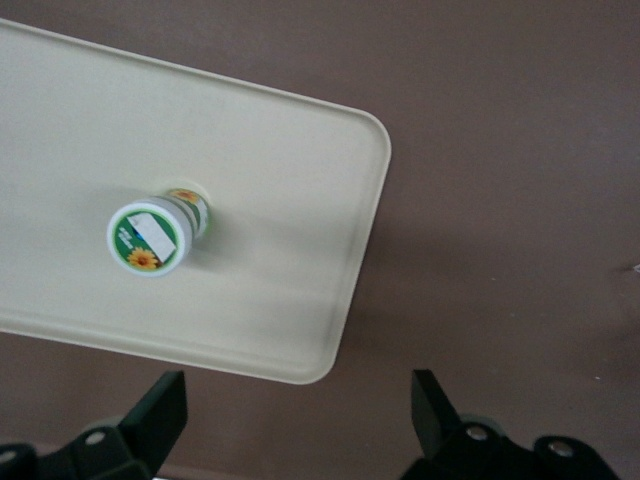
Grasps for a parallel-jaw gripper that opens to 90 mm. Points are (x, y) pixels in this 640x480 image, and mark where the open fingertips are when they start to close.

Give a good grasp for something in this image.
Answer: [[128, 189], [191, 269]]

